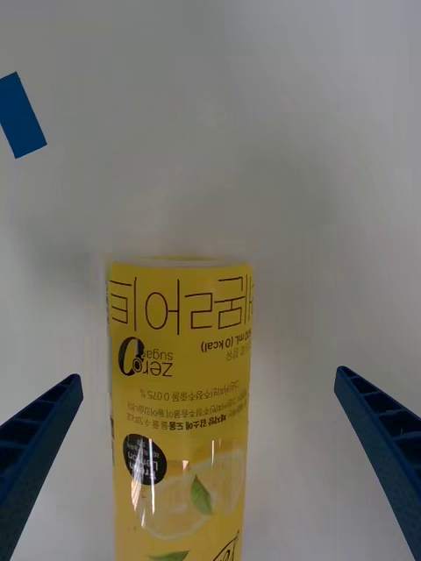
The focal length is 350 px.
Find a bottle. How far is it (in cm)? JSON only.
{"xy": [180, 412], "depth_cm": 12.8}
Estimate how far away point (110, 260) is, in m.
0.184
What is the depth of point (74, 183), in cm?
17.8
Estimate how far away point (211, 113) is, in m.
0.169
